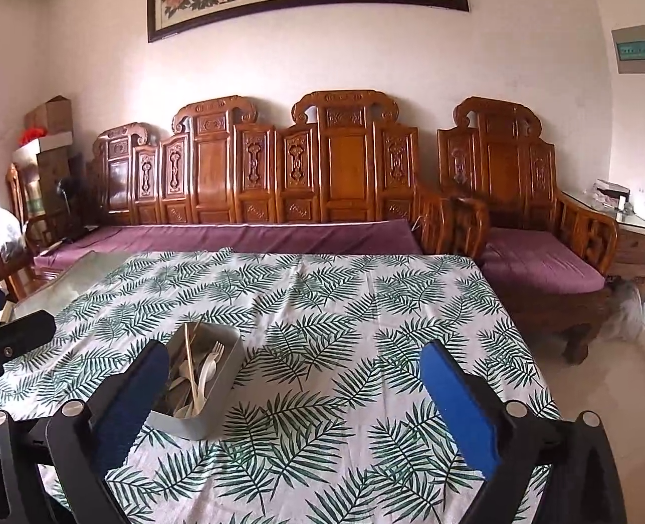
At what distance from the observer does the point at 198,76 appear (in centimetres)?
139.9

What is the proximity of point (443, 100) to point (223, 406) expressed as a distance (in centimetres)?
156.8

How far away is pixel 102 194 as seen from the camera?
1.660 meters

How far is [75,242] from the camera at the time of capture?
1.401m

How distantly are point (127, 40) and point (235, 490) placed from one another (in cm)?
228.5

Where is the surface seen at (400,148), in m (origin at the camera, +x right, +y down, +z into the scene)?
(0.384, -0.542, 1.387)

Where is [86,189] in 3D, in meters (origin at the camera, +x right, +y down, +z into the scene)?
(-1.642, -0.511, 1.659)

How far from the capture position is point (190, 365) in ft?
1.451

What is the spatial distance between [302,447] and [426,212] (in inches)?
39.93

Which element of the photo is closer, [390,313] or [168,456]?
[168,456]

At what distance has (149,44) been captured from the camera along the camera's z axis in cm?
131.4

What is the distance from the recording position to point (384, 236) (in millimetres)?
1293

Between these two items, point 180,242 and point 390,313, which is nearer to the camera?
point 390,313

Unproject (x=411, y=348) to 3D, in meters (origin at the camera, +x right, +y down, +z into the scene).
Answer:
(0.162, 0.156, 0.529)

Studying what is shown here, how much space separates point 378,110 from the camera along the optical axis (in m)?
1.356

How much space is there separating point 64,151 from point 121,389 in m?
2.369

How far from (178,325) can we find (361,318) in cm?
38.5

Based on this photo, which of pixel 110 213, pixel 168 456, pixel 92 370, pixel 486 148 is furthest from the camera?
pixel 110 213

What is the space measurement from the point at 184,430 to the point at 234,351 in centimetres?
15.7

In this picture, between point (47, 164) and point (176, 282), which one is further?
point (47, 164)

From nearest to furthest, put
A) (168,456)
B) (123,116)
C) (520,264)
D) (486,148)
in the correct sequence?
(168,456) → (520,264) → (486,148) → (123,116)

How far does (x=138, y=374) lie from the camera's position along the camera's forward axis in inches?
3.42

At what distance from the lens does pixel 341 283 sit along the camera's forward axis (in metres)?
0.746
